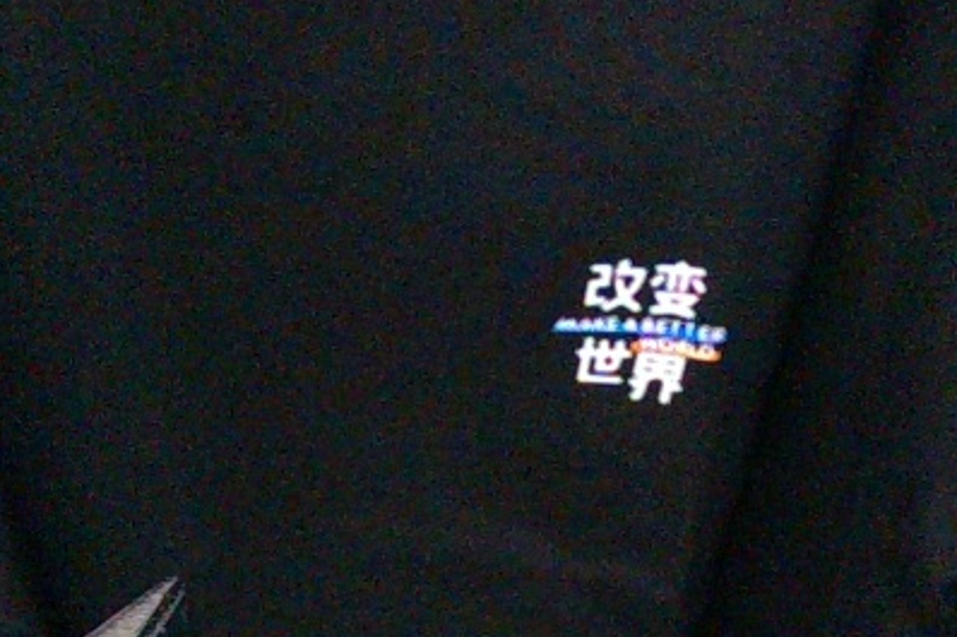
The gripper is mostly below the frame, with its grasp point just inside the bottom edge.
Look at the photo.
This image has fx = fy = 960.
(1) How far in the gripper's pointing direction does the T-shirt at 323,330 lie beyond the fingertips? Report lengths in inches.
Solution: around 7.1 in
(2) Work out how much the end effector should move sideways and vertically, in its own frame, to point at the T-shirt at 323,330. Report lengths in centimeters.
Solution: left: 5.9 cm and down: 4.5 cm
